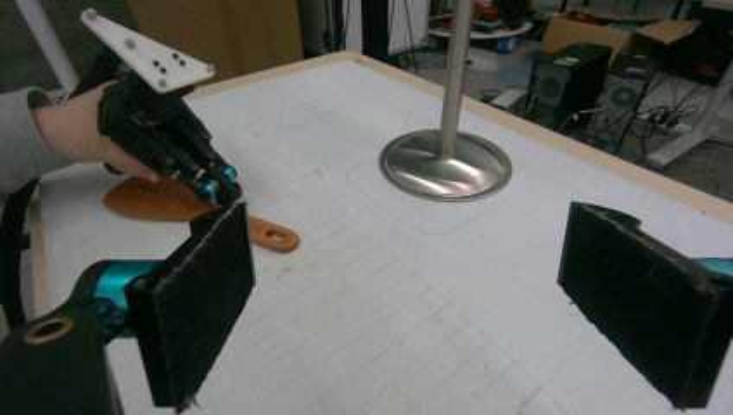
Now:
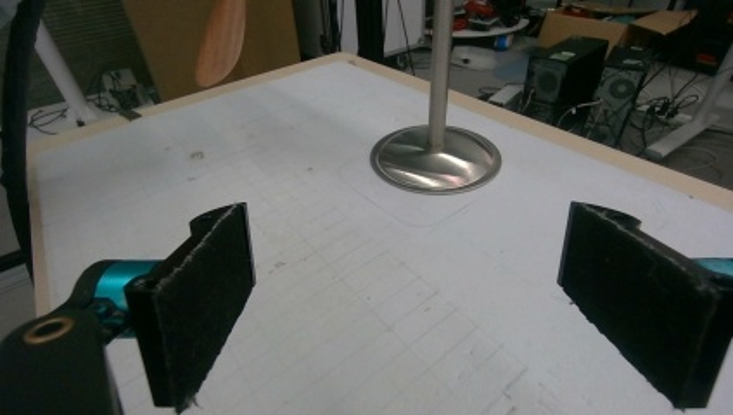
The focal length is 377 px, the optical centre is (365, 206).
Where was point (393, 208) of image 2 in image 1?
[403, 214]
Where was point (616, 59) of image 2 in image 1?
[619, 67]
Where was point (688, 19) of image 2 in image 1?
[691, 30]
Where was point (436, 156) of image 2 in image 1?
[446, 162]
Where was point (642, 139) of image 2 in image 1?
[642, 147]
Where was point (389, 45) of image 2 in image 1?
[394, 44]
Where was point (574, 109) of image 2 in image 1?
[576, 115]
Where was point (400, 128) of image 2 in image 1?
[409, 132]
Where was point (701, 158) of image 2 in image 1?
[699, 168]
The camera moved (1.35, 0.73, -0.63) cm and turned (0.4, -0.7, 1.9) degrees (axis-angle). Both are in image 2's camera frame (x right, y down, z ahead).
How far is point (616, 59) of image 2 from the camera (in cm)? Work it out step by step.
Same point in image 1: (619, 67)
Lens distortion: small
Corrected for the turn = (619, 67) rotated by (-0.4, 0.7, -1.9) degrees = (620, 60)
Parallax in x = 620 - 616 = 4 px, too small to triangulate
Depth: about 152.1 cm
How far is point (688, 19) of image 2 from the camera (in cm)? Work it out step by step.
Same point in image 1: (691, 30)
Lens distortion: small
Corrected for the turn = (691, 30) rotated by (-0.4, 0.7, -1.9) degrees = (692, 20)
Parallax in x = 692 - 688 = 4 px, too small to triangulate
Depth: about 217.2 cm
